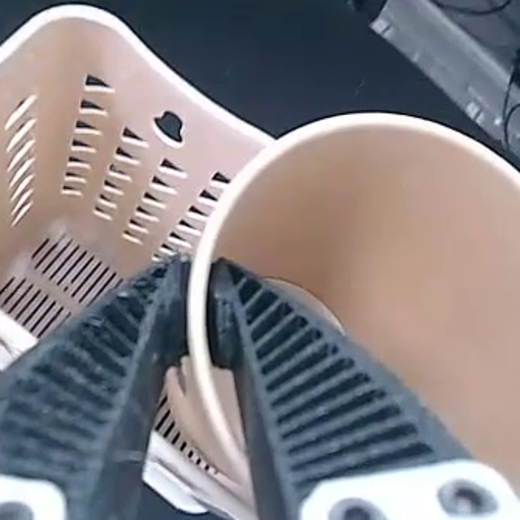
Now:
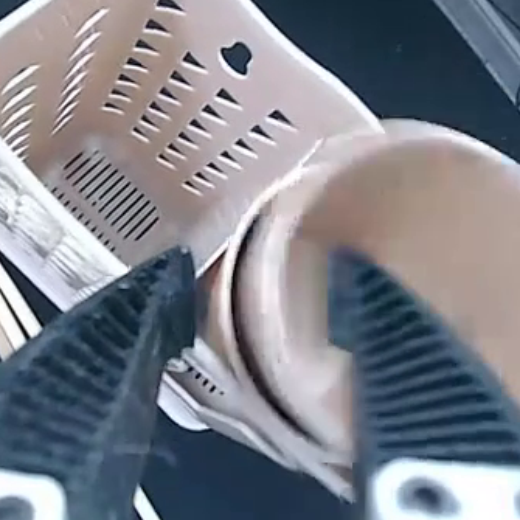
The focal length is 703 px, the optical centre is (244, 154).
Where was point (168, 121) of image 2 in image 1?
[123, 197]
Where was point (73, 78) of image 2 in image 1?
[19, 167]
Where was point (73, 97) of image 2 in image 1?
[26, 185]
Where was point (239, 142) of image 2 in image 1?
[192, 208]
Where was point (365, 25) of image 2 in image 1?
[320, 71]
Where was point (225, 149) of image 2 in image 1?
[182, 218]
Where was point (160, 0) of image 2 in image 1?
[87, 80]
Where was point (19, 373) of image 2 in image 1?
on the gripper
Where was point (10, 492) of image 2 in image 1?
on the gripper
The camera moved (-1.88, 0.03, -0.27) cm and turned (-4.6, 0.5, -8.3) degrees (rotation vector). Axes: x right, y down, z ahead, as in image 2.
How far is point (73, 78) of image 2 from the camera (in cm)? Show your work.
Same point in image 1: (19, 167)
Lens distortion: small
With the camera's turn undone = (19, 167) rotated by (4.6, -0.5, 8.3) degrees = (16, 77)
Parallax in x = 16 − 73 = -57 px
Pixels from centre = 16 − 244 = -228 px
Depth = (focal length × move right − pixels from centre × move ahead) / parallax = (703 × (-1.88) − (-228) × (-0.27)) / (-57) = (-1321.64 − 61.56) / (-57) = -1383.2 / (-57) = 24.3 cm
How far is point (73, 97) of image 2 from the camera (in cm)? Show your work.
Same point in image 1: (26, 185)
Lens distortion: small
With the camera's turn undone = (26, 185) rotated by (4.6, -0.5, 8.3) degrees = (21, 96)
Parallax in x = 21 − 73 = -52 px
Pixels from centre = 21 − 244 = -223 px
Depth = (focal length × move right − pixels from centre × move ahead) / parallax = (703 × (-1.88) − (-223) × (-0.27)) / (-52) = (-1321.64 − 60.21) / (-52) = -1381.85 / (-52) = 26.6 cm
